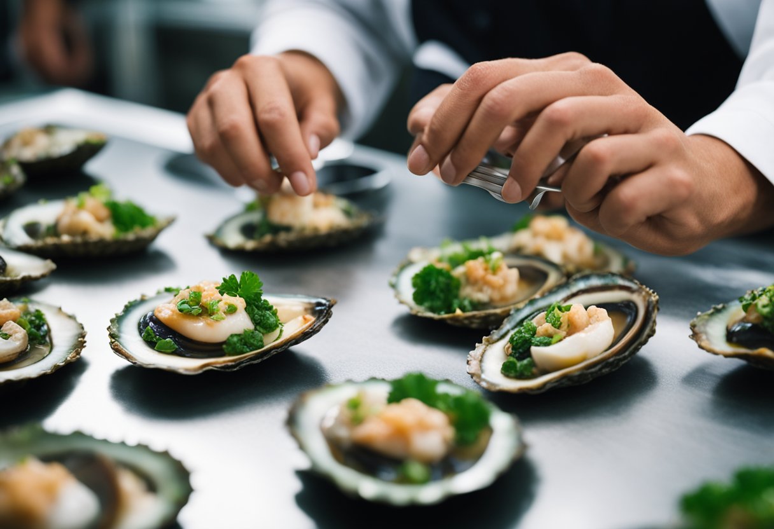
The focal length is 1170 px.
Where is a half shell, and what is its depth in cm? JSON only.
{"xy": [390, 490], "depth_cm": 46.3}
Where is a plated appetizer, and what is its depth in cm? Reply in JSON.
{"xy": [404, 438], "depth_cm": 47.2}
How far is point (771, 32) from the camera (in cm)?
68.3
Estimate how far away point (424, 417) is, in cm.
47.7
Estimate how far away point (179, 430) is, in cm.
53.4
